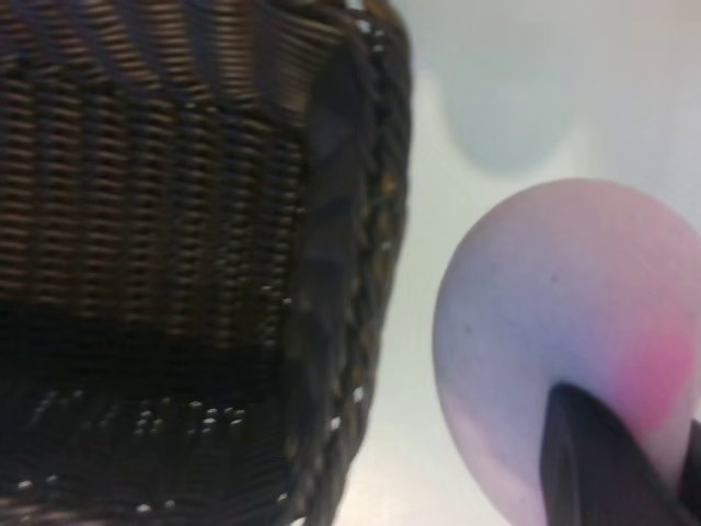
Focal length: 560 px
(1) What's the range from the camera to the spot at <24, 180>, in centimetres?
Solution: 27.1 cm
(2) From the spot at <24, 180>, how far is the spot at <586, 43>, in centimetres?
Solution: 27.7 cm
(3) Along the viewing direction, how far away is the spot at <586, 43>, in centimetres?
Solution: 27.1 cm
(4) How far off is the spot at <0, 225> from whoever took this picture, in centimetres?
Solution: 27.1 cm
